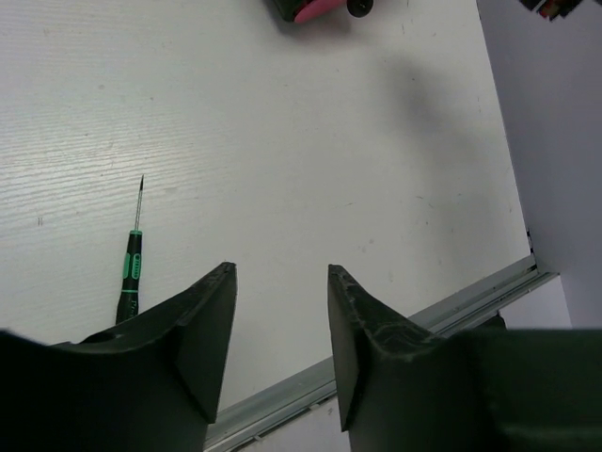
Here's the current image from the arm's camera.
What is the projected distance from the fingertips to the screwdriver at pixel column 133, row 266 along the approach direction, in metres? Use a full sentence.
Only counting the approach direction, the screwdriver at pixel column 133, row 266 is forward of the fingertip plane by 0.086 m.
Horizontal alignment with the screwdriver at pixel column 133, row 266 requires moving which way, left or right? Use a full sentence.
Horizontally, the screwdriver at pixel column 133, row 266 is offset from the gripper to the left.
